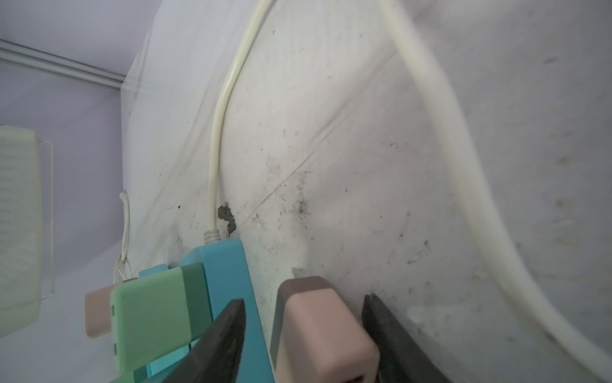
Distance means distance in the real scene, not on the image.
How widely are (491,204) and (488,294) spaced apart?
0.092ft

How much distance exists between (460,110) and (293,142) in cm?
8.2

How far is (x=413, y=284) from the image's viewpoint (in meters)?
0.09

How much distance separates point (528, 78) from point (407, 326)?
0.09 meters

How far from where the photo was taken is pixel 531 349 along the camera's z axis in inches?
2.53

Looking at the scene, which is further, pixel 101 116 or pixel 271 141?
pixel 101 116

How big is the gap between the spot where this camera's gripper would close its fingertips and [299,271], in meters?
0.03

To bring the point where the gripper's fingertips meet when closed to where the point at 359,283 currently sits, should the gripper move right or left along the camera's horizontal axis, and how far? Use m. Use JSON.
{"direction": "right", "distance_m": 0.028}

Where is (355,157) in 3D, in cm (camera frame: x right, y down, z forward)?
(2.5, -1.2, 10.3)

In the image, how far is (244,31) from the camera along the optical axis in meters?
0.17

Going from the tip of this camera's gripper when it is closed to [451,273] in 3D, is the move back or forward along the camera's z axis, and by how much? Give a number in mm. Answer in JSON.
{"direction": "back", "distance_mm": 17}

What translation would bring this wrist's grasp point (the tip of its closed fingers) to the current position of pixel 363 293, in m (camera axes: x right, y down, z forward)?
(0.029, -0.003, 0.006)

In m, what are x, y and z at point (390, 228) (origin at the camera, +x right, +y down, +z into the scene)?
(0.038, 0.017, 0.092)

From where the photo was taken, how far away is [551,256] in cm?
6.1

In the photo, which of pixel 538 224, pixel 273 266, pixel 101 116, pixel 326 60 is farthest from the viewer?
pixel 101 116

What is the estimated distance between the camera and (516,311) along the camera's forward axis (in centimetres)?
6.6

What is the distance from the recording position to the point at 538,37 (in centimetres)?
6.3

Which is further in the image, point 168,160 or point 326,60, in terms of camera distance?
point 168,160

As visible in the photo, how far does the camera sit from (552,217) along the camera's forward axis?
0.06 metres

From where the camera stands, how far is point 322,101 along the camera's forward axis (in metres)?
0.12

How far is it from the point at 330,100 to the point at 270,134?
0.163ft

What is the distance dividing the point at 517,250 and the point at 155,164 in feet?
1.32

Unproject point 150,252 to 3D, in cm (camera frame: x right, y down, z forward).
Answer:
(-25.3, 10.5, 35.8)

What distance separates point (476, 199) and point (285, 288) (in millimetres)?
81

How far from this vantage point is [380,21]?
94 mm

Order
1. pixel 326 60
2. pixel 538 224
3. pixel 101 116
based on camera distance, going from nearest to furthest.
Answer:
pixel 538 224
pixel 326 60
pixel 101 116
